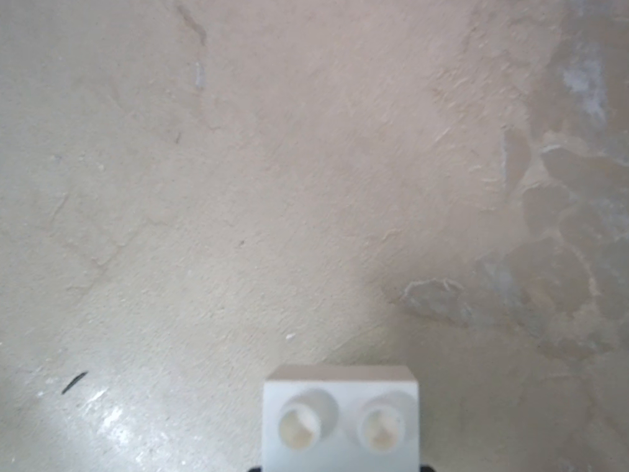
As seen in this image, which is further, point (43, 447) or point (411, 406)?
point (43, 447)

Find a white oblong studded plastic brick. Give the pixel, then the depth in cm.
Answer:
[341,400], 8.6 cm

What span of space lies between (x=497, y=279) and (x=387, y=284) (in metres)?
0.038

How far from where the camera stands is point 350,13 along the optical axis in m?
0.160

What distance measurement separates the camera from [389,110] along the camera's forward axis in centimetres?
15.4

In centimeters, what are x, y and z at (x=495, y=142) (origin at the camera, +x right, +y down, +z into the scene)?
(6.6, -3.1, 14.8)

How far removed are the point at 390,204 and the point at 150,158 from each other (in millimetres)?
90

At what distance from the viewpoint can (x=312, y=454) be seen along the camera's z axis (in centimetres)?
8.3

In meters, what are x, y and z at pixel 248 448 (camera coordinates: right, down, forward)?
(-0.023, 0.070, 0.146)

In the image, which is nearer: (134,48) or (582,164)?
(582,164)

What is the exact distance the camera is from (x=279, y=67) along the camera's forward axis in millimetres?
160

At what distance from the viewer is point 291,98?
15.9 cm

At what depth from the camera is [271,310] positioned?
0.150 meters

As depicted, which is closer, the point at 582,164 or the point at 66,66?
the point at 582,164

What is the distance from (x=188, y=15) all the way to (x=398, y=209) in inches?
4.13

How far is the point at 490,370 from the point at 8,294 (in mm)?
176

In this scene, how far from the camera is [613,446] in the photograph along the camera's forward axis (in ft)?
0.433

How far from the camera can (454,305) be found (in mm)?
143
